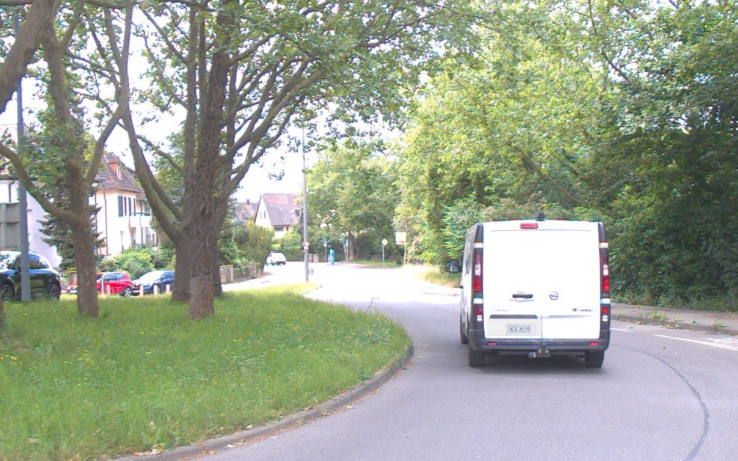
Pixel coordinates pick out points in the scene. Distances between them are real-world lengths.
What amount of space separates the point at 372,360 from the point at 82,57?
2048cm

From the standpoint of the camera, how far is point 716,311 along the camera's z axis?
22276 mm

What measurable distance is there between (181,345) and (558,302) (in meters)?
5.02

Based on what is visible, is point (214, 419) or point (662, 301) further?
point (662, 301)

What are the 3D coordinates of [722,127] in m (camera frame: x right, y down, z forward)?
(8.43, -2.36, 23.05)

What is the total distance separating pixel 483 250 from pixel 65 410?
627cm

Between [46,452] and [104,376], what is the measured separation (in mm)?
3557

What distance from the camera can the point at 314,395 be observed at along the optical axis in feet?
31.4

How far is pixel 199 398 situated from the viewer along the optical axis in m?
8.18

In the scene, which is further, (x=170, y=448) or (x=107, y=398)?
(x=107, y=398)

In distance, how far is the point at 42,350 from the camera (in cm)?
1180

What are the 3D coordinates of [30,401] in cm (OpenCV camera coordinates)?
(-252, 122, 730)

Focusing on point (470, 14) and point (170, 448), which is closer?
point (170, 448)

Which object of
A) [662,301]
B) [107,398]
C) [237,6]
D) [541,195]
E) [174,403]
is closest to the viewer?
[174,403]

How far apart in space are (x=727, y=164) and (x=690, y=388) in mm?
14006

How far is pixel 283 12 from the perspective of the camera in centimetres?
1560

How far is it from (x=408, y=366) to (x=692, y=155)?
489 inches

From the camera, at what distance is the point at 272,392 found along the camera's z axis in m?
9.13

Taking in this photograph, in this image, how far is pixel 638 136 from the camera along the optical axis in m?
24.6

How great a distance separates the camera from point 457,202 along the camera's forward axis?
46901mm

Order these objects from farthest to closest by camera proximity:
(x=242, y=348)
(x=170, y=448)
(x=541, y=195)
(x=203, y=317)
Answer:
1. (x=541, y=195)
2. (x=203, y=317)
3. (x=242, y=348)
4. (x=170, y=448)

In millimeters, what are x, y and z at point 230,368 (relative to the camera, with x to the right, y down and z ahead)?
(-1601, 1531, 11290)

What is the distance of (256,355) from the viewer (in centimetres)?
1250
